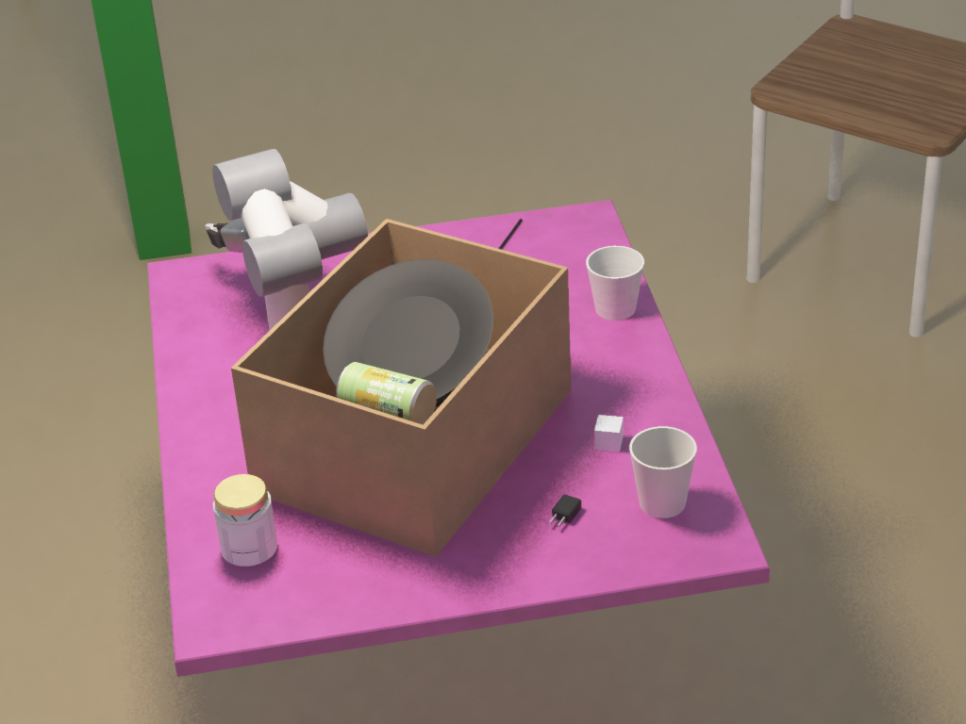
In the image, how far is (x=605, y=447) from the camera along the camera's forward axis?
2776mm

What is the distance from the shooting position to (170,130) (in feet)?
13.861

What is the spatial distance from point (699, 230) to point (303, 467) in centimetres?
193.8

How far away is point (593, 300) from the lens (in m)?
3.034

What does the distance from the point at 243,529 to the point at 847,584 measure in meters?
1.326

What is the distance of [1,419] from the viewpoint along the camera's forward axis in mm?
3971

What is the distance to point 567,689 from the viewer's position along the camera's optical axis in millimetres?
3305

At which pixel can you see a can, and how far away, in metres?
[388,392], 2.586 metres

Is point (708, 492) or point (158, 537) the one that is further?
point (158, 537)

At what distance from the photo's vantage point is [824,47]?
409.2 centimetres

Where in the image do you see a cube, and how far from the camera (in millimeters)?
(608, 433), 2759 millimeters

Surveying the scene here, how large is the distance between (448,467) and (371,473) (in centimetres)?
10.3

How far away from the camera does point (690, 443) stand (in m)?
2.642

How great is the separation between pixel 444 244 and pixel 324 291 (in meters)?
0.200

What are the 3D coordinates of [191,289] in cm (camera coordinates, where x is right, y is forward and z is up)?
(-46.9, 315.1, 11.6)

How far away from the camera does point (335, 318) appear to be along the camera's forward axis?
2761 mm

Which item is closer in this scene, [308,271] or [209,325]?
[308,271]

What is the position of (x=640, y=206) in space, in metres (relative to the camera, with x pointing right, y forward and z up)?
(0.359, 4.485, 0.355)

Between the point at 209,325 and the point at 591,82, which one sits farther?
the point at 591,82
